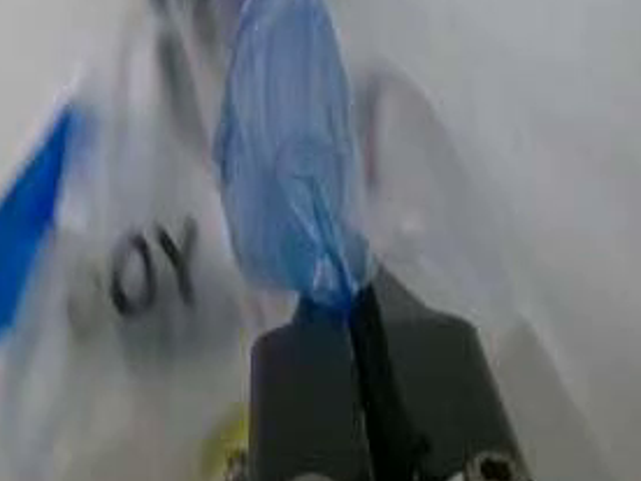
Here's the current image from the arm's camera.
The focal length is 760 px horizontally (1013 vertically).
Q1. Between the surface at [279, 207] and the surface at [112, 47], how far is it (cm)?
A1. 35.0cm

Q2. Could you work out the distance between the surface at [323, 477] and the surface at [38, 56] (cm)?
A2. 43.4cm

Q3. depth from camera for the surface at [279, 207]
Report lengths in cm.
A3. 13.3cm

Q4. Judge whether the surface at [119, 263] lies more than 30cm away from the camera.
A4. yes

